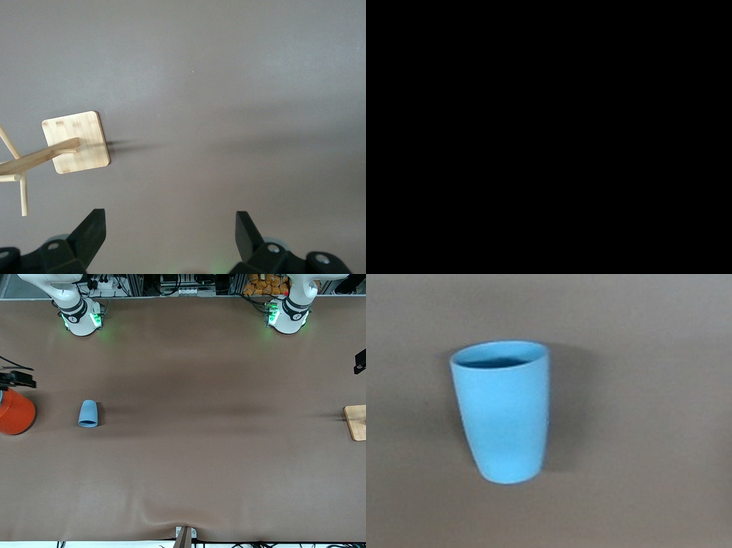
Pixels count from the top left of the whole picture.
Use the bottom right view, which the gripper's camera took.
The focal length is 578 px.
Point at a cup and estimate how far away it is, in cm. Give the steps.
Position in the image: (503, 408)
Edge pixels: (500, 341), (500, 483)
Span in pixels = 483 - 341 = 142 px
Real span ~ 11.8 cm
Distance from the camera = focal length * real span / span in pixels = 578 * 11.8 / 142 = 48.0 cm
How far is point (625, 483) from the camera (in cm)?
52.3
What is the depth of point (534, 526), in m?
0.553
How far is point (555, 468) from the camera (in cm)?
52.6
